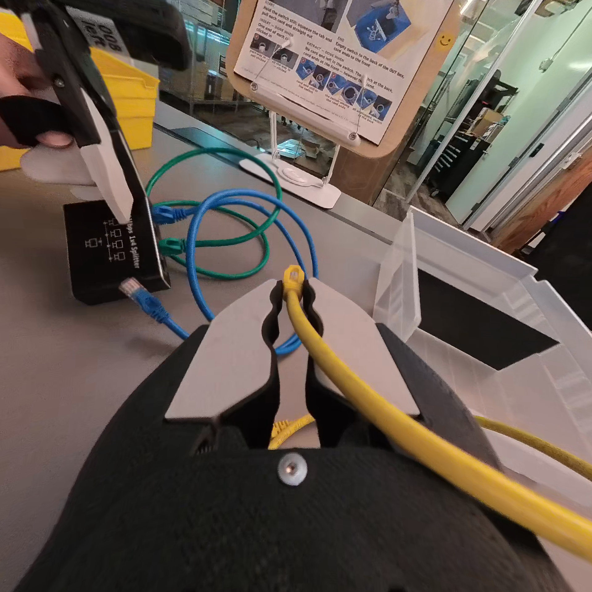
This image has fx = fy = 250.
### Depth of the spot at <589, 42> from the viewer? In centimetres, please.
280.8

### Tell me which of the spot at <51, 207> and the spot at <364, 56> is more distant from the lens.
spot at <364, 56>

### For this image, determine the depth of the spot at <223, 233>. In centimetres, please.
34.4

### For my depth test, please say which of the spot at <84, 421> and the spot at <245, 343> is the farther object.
spot at <84, 421>

